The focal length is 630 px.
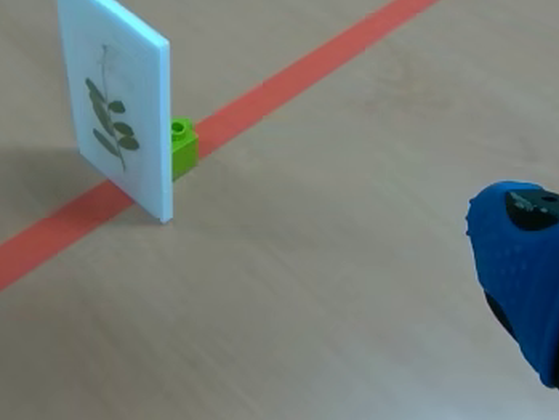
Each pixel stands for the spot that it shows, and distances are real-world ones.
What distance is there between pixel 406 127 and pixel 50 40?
0.687 feet

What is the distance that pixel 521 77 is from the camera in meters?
0.37

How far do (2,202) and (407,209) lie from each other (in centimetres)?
18.8

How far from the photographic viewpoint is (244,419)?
233mm

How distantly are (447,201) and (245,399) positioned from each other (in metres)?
0.14

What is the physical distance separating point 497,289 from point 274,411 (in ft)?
0.49

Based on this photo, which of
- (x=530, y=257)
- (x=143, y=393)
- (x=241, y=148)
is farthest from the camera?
(x=241, y=148)

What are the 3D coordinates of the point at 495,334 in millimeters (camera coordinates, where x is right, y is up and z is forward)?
(90, -51, 262)

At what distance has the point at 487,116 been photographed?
13.58 inches

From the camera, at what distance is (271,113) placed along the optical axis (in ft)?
1.10

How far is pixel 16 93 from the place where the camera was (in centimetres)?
33.0

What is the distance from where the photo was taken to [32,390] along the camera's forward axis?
0.23 meters

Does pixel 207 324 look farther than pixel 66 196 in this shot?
No

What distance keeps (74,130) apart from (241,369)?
0.15 meters

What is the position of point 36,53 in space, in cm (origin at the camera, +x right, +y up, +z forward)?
(-13.8, 8.9, 35.1)

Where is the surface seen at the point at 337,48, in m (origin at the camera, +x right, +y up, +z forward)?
(0.034, 0.097, 0.373)

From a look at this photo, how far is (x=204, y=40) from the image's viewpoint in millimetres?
369

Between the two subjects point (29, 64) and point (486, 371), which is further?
point (29, 64)

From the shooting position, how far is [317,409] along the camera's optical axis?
0.777 feet

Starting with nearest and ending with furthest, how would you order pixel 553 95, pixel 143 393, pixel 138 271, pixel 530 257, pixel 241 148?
pixel 530 257, pixel 143 393, pixel 138 271, pixel 241 148, pixel 553 95

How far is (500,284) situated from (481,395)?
15.8cm

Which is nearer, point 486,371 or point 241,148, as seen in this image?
point 486,371

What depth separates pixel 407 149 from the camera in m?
0.32
